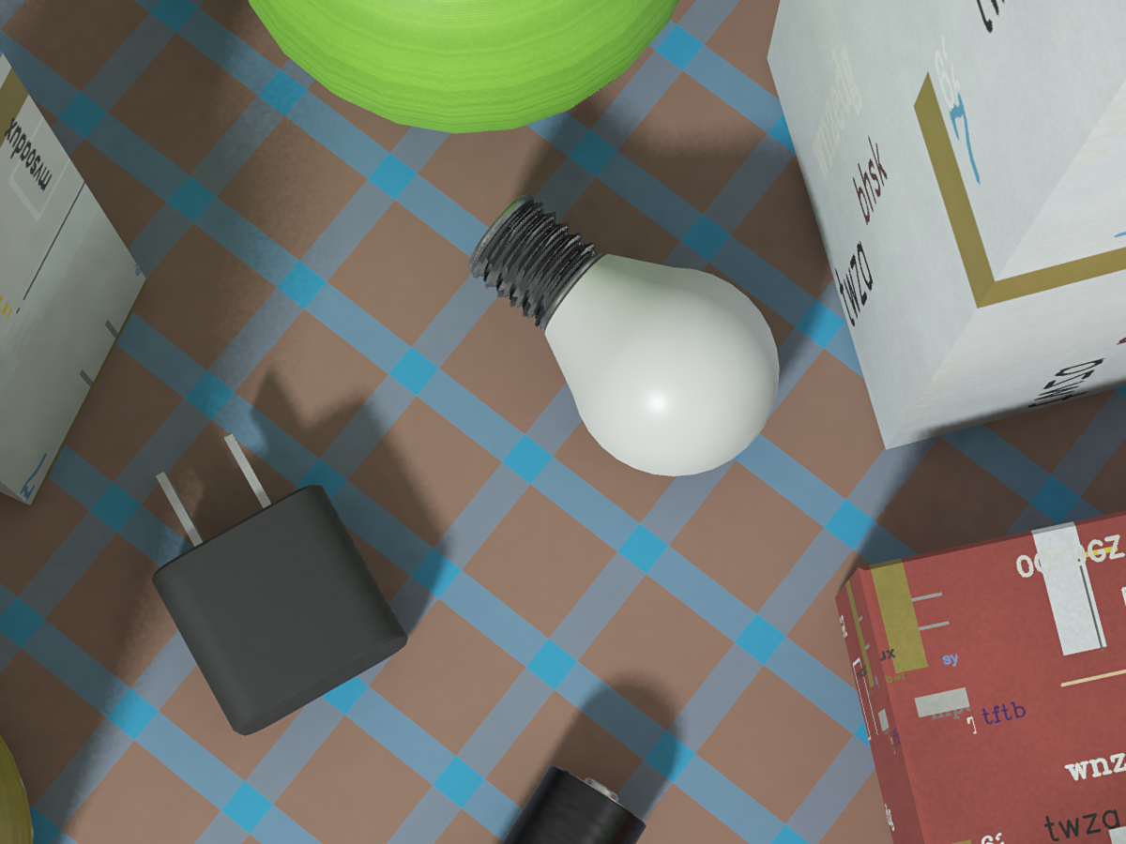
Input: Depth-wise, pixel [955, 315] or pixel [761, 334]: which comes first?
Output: pixel [955, 315]
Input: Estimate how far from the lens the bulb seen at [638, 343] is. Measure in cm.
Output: 39 cm
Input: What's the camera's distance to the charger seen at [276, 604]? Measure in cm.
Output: 39 cm
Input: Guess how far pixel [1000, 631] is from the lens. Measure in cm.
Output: 37 cm
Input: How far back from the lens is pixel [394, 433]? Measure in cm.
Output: 42 cm
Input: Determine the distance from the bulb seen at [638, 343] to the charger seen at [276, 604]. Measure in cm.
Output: 7 cm
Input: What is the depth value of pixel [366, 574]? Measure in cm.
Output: 40 cm
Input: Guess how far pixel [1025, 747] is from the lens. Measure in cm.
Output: 37 cm
